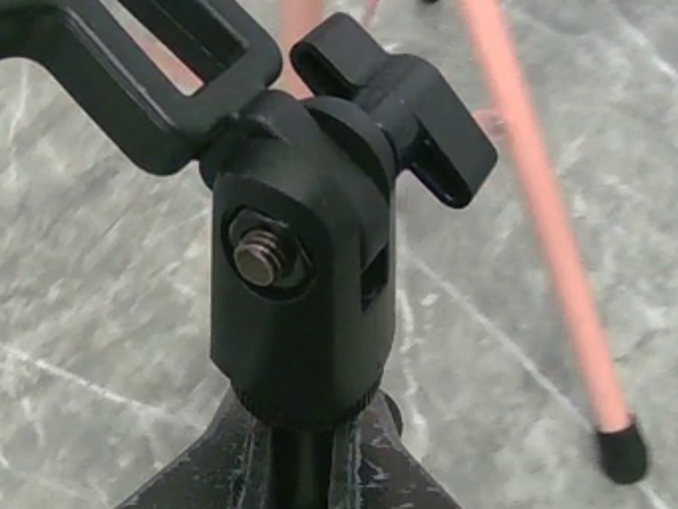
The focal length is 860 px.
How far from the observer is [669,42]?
0.55m

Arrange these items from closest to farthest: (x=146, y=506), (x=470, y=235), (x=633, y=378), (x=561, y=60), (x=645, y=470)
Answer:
(x=146, y=506)
(x=645, y=470)
(x=633, y=378)
(x=470, y=235)
(x=561, y=60)

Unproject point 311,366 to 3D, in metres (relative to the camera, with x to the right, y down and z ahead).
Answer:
(-0.003, 0.013, 0.101)

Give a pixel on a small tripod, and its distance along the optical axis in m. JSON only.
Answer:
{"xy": [301, 283], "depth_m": 0.093}

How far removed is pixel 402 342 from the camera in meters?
0.39

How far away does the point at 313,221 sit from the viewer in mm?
89

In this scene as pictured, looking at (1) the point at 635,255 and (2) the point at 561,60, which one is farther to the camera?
(2) the point at 561,60

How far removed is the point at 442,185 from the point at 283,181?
0.091 feet

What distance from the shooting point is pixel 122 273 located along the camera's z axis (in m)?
0.41

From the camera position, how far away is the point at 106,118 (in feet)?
0.30

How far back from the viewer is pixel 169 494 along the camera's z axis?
0.09m

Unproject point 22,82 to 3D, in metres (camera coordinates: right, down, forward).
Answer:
(-0.184, -0.099, 0.505)

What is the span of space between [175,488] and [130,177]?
38.1 centimetres

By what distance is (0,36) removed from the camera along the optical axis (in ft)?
0.30

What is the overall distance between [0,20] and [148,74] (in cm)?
1.6

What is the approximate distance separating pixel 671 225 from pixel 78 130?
32.2cm

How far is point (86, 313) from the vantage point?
39.6 cm

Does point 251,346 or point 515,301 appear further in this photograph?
point 515,301
